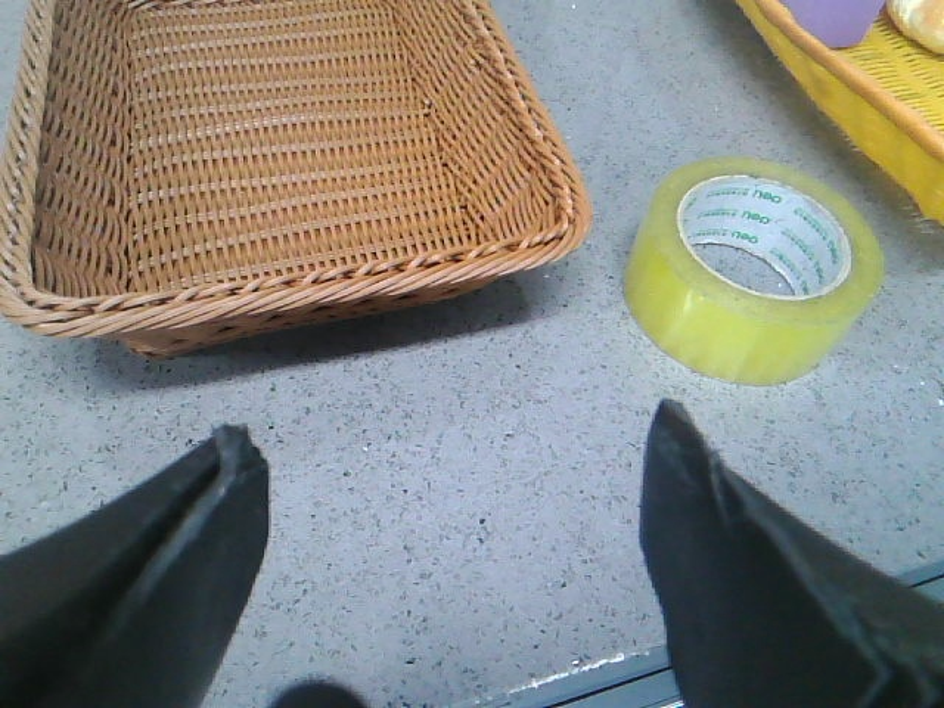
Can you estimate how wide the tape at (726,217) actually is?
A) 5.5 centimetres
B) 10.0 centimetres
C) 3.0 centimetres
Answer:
B) 10.0 centimetres
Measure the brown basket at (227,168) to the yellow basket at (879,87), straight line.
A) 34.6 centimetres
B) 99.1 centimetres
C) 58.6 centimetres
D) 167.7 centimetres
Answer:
A) 34.6 centimetres
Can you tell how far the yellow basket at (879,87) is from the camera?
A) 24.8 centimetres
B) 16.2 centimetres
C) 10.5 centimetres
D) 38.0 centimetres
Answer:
D) 38.0 centimetres
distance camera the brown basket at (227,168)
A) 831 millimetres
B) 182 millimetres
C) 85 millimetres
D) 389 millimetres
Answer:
D) 389 millimetres
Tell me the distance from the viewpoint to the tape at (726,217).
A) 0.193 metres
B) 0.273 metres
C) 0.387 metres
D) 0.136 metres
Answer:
C) 0.387 metres
